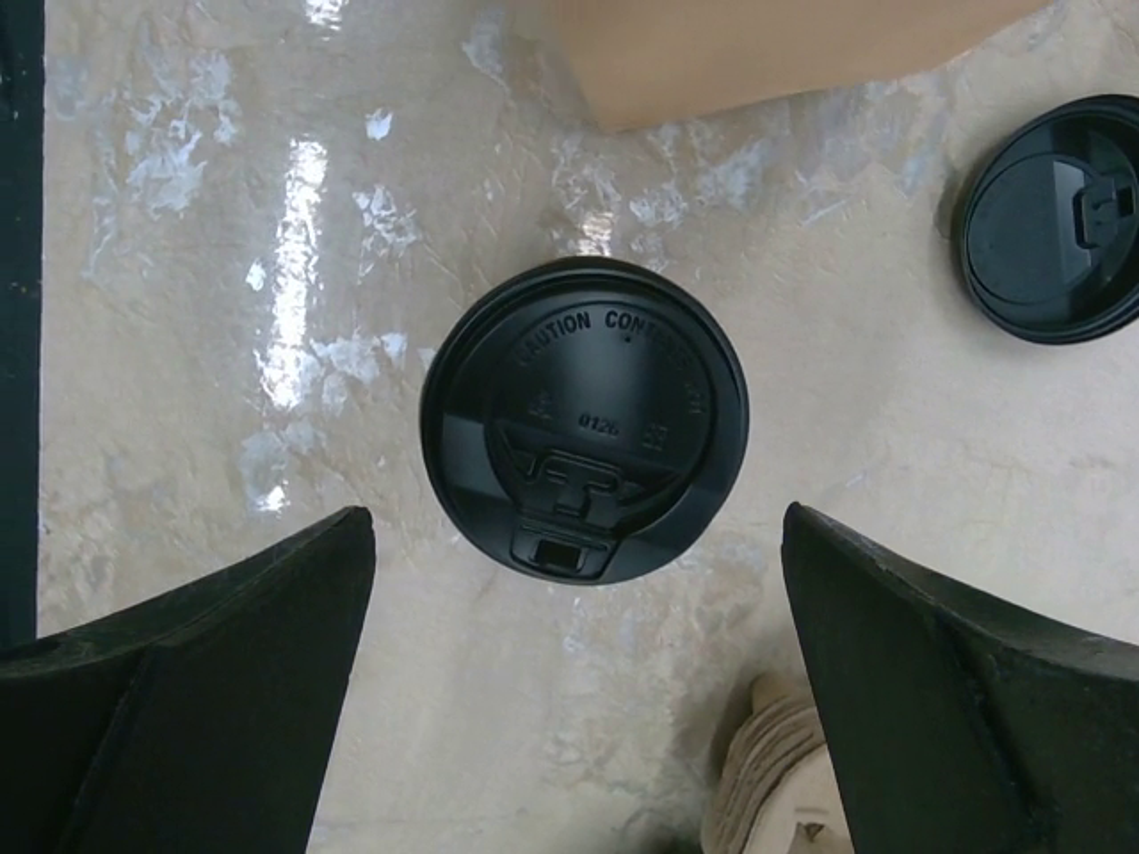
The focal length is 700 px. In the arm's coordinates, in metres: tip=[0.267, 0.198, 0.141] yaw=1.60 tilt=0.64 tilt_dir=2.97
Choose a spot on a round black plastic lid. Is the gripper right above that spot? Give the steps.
Round black plastic lid: at (582, 417)
Going straight down, the gripper lands at: (558, 473)
Error right in the picture ≈ 0.006 m
Error up in the picture ≈ 0.015 m
Picture right, in the arm's axes = (cos(yaw), sin(yaw)) = (cos(1.60), sin(1.60)) = (-0.029, 1.000)
Picture up, in the arm's axes = (-sin(yaw), cos(yaw)) = (-1.000, -0.029)
Move = error right × picture right + error up × picture up = 0.006 × (-0.029, 1.000) + 0.015 × (-1.000, -0.029) = (-0.015, 0.006) m
Target = tip + move = (0.267, 0.198) + (-0.015, 0.006) = (0.252, 0.204) m
Distance to move = √((-0.015)² + 0.006²) = 0.016 m
Lined up (within 0.02 m)? 0.016 < 0.02, so yes
